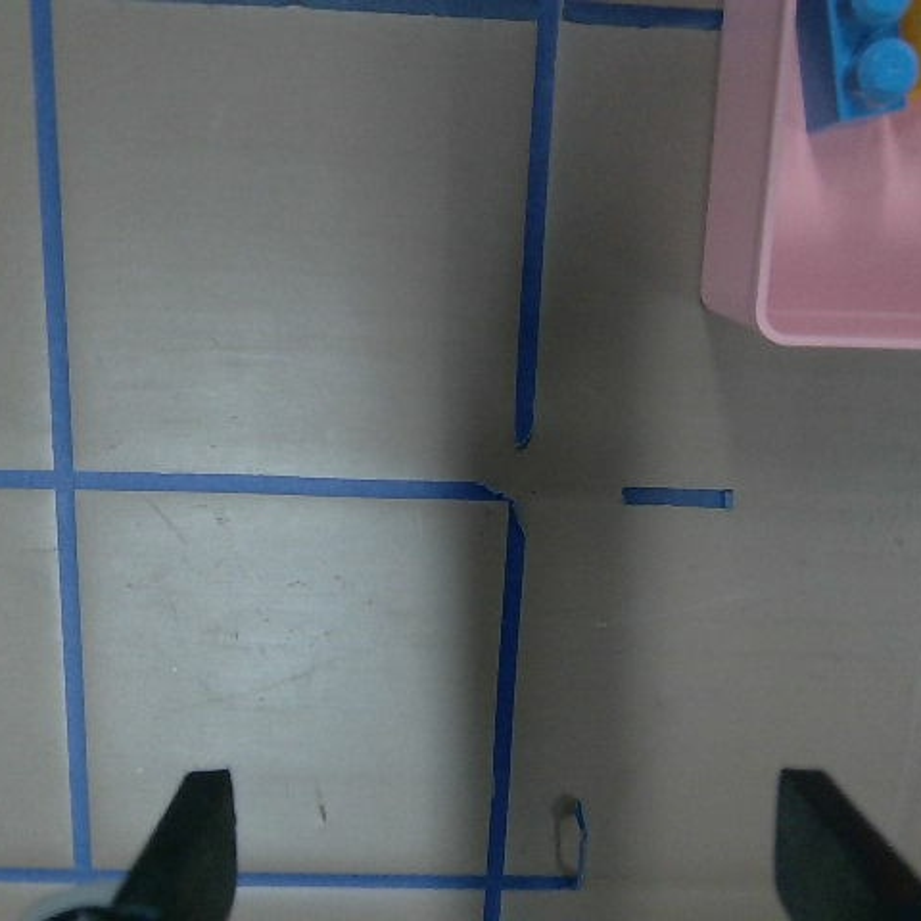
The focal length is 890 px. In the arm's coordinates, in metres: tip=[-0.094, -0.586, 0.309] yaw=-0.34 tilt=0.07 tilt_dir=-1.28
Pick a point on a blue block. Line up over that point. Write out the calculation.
Blue block: at (856, 62)
Spot straight below the gripper: (446, 472)
Error right in the image ≈ 0.182 m
Error up in the image ≈ 0.190 m
Image right, in the arm's axes = (cos(yaw), sin(yaw)) = (cos(-0.34), sin(-0.34)) = (0.943, -0.333)
Image up, in the arm's axes = (-sin(yaw), cos(yaw)) = (0.333, 0.943)
Move = error right × image right + error up × image up = 0.182 × (0.943, -0.333) + 0.190 × (0.333, 0.943) = (0.235, 0.119) m
Target = tip + move = (-0.094, -0.586) + (0.235, 0.119) = (0.141, -0.467) m
Distance to move = √(0.235² + 0.119²) = 0.263 m
Lined up to begin with (within 0.02 m)? 0.263 ≥ 0.02, so no
